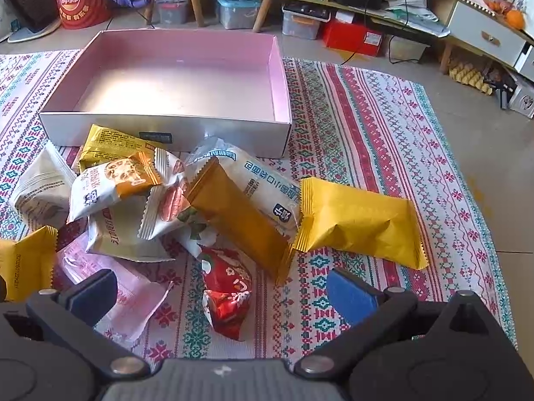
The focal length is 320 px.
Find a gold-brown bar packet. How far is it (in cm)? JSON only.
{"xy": [213, 194], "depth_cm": 21.9}
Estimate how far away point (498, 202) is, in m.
0.770
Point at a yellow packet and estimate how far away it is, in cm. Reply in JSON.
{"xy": [343, 217], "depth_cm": 23.6}
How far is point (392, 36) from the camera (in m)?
1.063
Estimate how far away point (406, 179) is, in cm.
31.7
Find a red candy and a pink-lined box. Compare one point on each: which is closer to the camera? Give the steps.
Red candy: pixel (227, 278), depth ~ 20.7 cm
Pink-lined box: pixel (177, 88), depth ~ 38.7 cm
Compare the depths: 20.7 < 38.7
Closer: red candy
